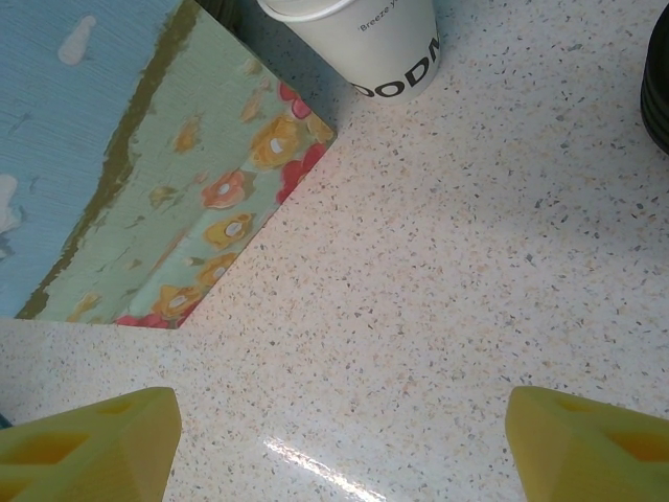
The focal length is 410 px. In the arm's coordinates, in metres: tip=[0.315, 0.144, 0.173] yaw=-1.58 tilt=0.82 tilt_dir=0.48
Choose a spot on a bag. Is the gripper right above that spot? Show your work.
Bag: pixel (157, 178)
Where the gripper would land: (468, 375)
Offset right in the image ≈ -0.143 m
Offset up in the image ≈ 0.110 m
Image right, in the arm's axes = (cos(yaw), sin(yaw)) = (cos(-1.58), sin(-1.58)) = (-0.009, -1.000)
Image up, in the arm's axes = (-sin(yaw), cos(yaw)) = (1.000, -0.009)
Move = offset right × image right + offset up × image up = -0.143 × (-0.009, -1.000) + 0.110 × (1.000, -0.009) = (0.111, 0.142) m
Target = tip + move = (0.315, 0.144) + (0.111, 0.142) = (0.426, 0.286) m
Distance to move = √(0.111² + 0.142²) = 0.180 m
Lined up (within 0.02 m)? 0.180 ≥ 0.02, so no
